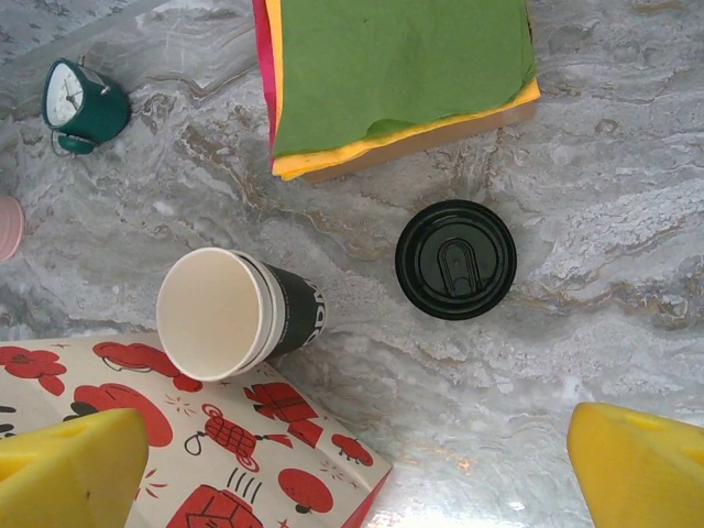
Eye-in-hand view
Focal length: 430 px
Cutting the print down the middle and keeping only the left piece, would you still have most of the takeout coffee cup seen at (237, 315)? yes
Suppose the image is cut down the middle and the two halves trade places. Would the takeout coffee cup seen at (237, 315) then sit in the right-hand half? yes
